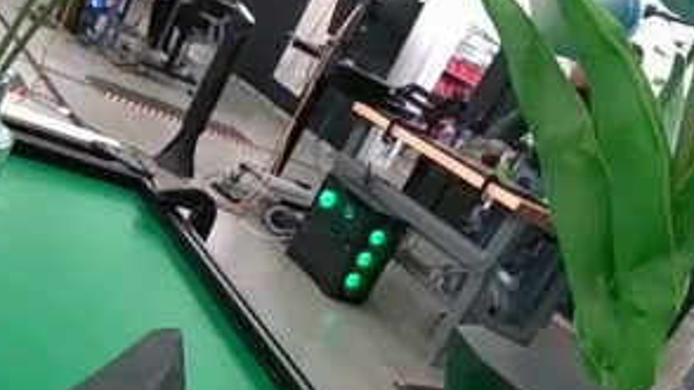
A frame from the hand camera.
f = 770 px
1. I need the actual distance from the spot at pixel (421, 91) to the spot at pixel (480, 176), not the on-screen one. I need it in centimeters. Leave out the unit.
106.6
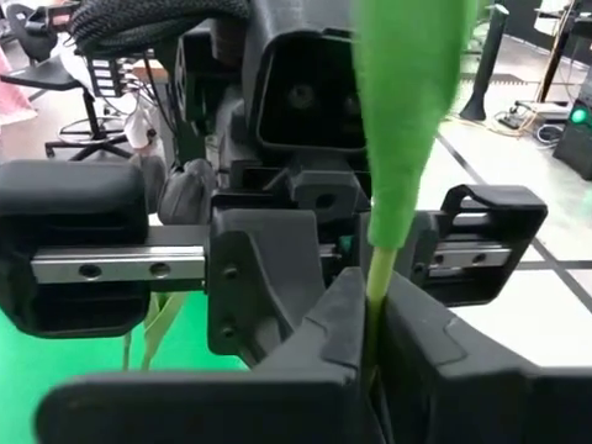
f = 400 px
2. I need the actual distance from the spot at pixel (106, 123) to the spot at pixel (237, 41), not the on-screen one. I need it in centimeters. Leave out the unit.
320.8
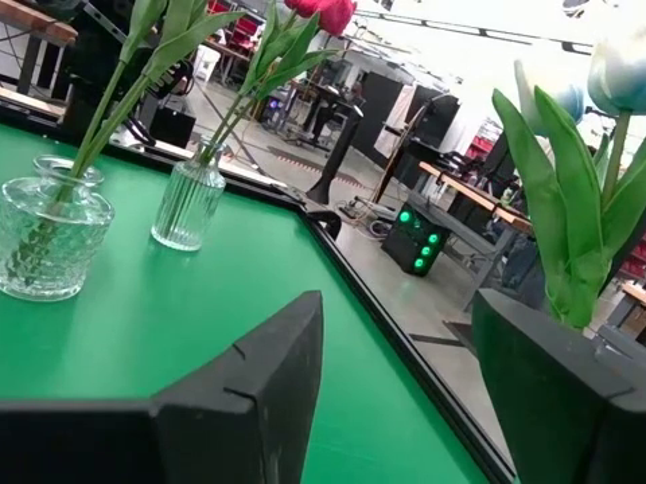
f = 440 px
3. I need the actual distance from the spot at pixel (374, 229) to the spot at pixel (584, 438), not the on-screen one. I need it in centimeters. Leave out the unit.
439.1
